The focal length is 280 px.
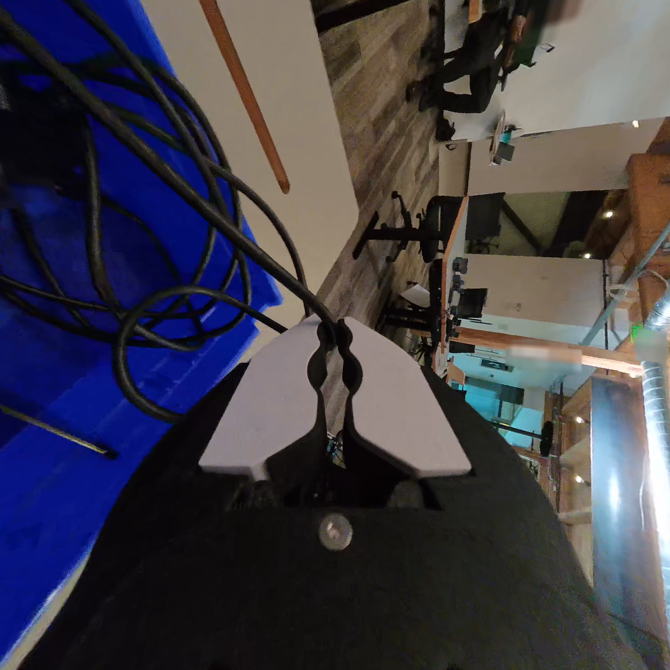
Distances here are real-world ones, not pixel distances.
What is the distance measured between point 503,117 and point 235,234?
4.579 metres

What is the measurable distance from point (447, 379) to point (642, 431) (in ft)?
7.152

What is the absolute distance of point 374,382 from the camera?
0.291ft

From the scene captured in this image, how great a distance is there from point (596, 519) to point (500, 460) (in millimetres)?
4342

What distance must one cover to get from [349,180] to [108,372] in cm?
45.5

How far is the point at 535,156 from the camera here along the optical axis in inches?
180.25

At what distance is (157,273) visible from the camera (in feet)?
0.776

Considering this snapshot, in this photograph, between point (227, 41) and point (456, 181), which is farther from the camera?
point (456, 181)

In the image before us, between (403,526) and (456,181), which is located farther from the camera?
(456,181)

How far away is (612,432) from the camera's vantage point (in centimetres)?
329.5

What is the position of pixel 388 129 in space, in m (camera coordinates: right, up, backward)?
(0.471, 1.803, -2.473)

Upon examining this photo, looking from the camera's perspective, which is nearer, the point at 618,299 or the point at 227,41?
the point at 227,41

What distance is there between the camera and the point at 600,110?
312.8 cm

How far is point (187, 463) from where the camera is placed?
65 millimetres

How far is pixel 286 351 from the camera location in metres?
0.101

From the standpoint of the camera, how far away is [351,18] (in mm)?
1382

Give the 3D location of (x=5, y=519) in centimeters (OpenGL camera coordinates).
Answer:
(-17.1, -9.5, -14.6)
